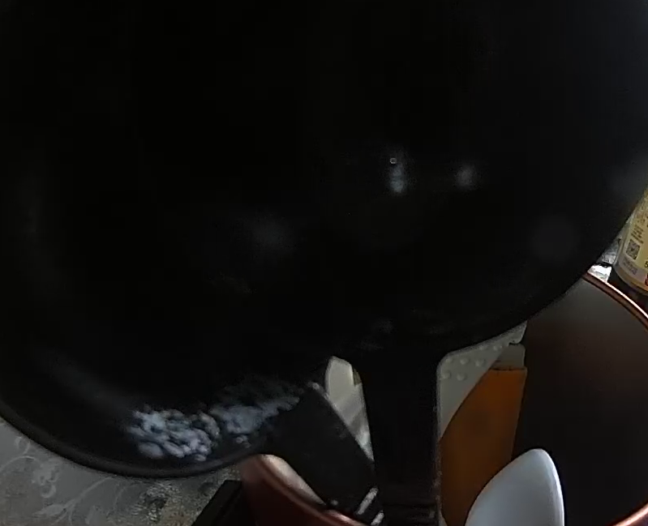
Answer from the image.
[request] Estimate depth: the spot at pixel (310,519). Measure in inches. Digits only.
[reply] 2.6
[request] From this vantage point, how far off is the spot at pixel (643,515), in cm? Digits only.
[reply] 5.9
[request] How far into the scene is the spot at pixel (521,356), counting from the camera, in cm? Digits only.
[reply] 12.6
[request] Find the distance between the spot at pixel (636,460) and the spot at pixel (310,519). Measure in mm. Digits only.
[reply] 76
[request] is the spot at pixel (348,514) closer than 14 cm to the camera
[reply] Yes
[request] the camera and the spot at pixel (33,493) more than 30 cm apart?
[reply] No
